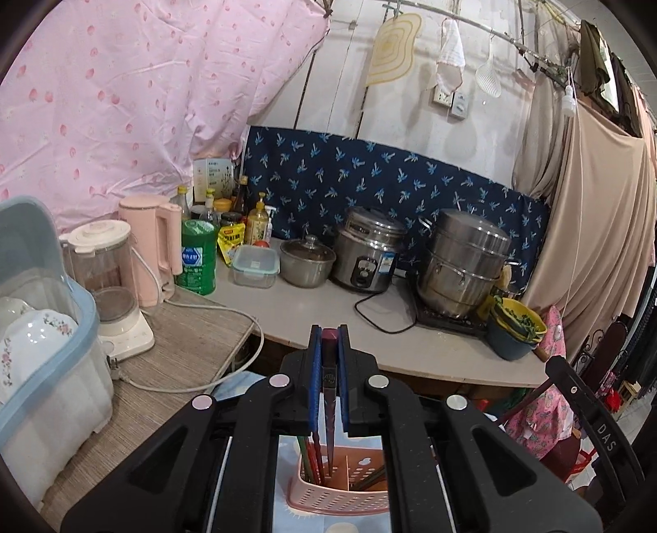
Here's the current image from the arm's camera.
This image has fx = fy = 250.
[INFO] closer one (the point at (x=237, y=177), the point at (x=413, y=156)): point at (x=413, y=156)
[INFO] measured distance the point at (x=237, y=177) to the point at (x=454, y=149) (centimetres): 100.5
[INFO] distance between the point at (x=232, y=198) and the point at (x=310, y=379) (centimetres): 105.3
[INFO] range to the point at (x=203, y=392) (centimetres): 34.8
[INFO] camera-nearest of the point at (x=310, y=379) and the point at (x=454, y=149): point at (x=310, y=379)
[INFO] real distance the point at (x=413, y=156) to the point at (x=203, y=392) (centimetres): 102.3
[INFO] the point at (x=449, y=141) camera distance (centimetres): 95.9
[INFO] the point at (x=232, y=198) range from camera (centimetres): 99.6
